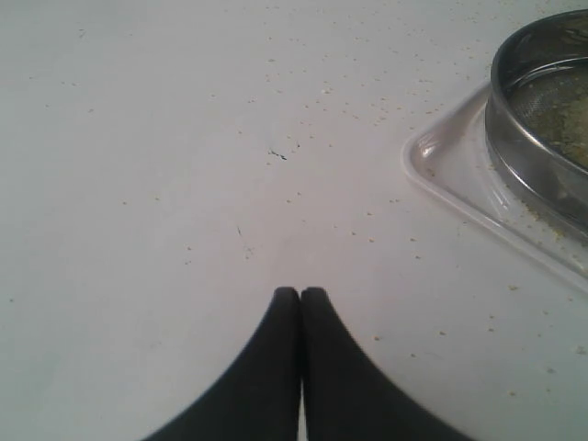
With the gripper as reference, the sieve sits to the right.
